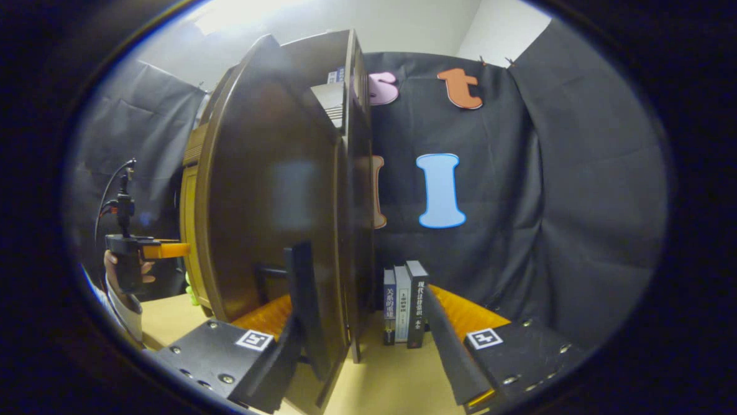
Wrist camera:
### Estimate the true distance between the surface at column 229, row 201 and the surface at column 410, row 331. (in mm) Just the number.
500

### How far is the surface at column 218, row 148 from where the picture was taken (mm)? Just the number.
83

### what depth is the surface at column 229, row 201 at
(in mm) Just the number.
97

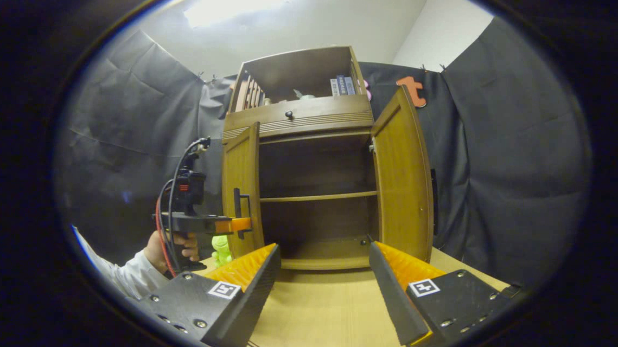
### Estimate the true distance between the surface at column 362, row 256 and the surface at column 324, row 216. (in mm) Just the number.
350

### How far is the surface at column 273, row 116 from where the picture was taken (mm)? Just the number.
561

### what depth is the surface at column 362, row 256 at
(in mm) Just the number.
588

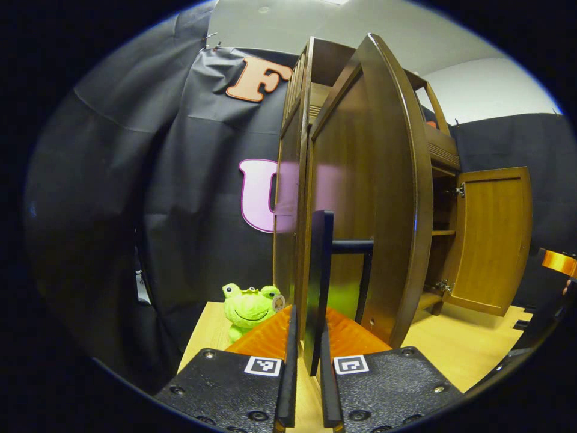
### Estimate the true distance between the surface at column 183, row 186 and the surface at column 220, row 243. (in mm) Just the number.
255

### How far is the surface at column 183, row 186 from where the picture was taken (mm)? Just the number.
512

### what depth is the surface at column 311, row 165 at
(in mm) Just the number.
326

